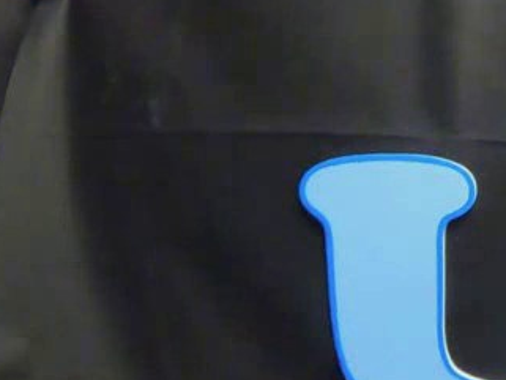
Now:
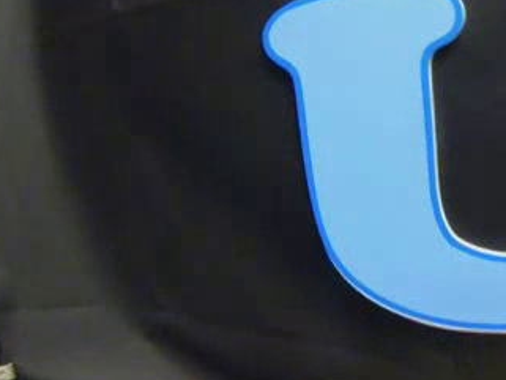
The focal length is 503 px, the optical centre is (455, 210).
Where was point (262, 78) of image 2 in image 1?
[296, 222]
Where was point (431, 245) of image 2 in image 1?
[434, 374]
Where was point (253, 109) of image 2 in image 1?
[284, 245]
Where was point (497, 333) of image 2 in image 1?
out of view
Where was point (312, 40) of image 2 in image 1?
[345, 199]
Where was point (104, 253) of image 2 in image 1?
[125, 342]
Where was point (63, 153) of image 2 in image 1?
[92, 246]
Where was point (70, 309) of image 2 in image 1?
out of view
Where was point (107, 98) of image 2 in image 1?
[142, 206]
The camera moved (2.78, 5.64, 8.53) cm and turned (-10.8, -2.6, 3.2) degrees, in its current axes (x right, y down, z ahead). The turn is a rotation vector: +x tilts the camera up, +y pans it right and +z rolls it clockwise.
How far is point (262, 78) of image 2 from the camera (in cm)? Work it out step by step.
In image 1: (296, 222)
Lens distortion: too large to triangulate
Depth by eye ≈ 39.8 cm
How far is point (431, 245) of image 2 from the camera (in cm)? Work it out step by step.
In image 1: (434, 374)
Lens distortion: too large to triangulate
Depth by eye ≈ 39.6 cm
